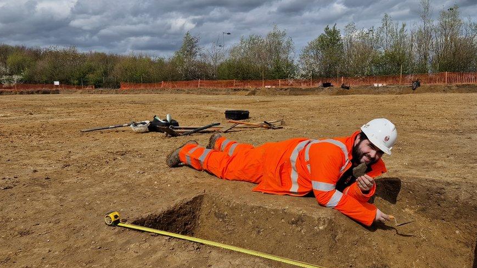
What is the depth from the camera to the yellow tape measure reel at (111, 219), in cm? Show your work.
Edge pixels: (104, 218), (120, 218)
Physical size parallel to the image plane: about 15.6 cm
Size in the image = 120 - 104 = 16 px
Focal length: about 350 px
Depth = focal length * physical size / size in the image = 350 * 15.6 / 16 = 341.2 cm
